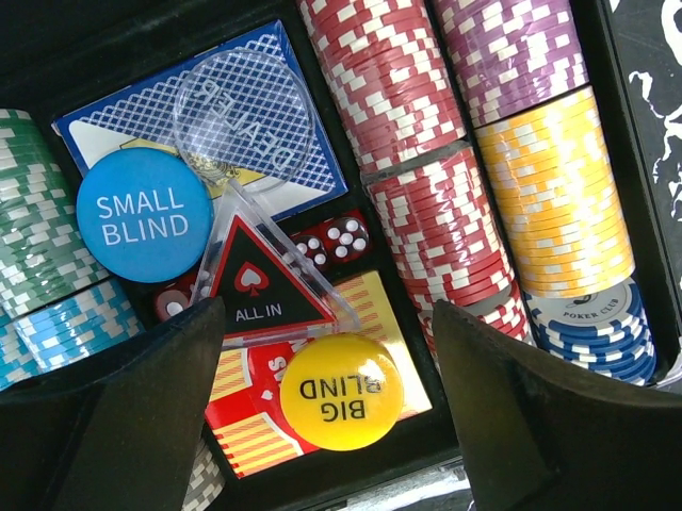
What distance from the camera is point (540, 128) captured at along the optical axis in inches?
5.24

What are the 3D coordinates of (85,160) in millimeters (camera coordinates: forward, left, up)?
(154, 92, 37)

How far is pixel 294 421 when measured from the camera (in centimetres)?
17.0

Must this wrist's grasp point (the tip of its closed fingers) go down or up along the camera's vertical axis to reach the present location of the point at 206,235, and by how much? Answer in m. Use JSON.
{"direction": "up", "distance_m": 0.027}

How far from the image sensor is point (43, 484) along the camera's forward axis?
0.06 metres

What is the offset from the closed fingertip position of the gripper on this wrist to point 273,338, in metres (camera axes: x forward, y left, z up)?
(0.006, 0.020, -0.011)

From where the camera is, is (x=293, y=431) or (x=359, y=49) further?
(x=293, y=431)

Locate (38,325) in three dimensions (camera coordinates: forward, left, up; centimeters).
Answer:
(14.6, 10.4, -2.4)

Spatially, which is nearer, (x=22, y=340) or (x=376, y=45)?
(x=376, y=45)

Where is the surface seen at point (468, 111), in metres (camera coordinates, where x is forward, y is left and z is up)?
(0.150, -0.049, 0.053)

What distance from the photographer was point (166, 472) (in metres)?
0.10

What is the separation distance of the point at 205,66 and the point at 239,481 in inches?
6.68

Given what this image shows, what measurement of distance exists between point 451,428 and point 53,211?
0.17 meters

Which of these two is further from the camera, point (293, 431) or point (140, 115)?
point (293, 431)

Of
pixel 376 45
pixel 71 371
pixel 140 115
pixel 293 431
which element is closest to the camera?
pixel 71 371

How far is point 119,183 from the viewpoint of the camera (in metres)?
0.15

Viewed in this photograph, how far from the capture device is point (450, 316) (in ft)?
0.43

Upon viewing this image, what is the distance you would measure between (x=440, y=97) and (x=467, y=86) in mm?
17

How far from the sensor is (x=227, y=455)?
180 millimetres

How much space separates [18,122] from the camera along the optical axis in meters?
0.14

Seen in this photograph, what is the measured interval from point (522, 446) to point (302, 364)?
98mm

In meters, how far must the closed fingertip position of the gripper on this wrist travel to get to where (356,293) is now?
0.02

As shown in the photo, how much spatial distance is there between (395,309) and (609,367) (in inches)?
3.22

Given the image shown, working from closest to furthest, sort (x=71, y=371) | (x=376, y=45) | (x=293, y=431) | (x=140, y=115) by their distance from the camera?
(x=71, y=371)
(x=376, y=45)
(x=140, y=115)
(x=293, y=431)

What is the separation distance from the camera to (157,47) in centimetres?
14.3

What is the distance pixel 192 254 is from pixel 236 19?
3.32 inches

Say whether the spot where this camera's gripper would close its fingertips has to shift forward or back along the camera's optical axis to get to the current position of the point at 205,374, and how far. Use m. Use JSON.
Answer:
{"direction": "back", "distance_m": 0.019}
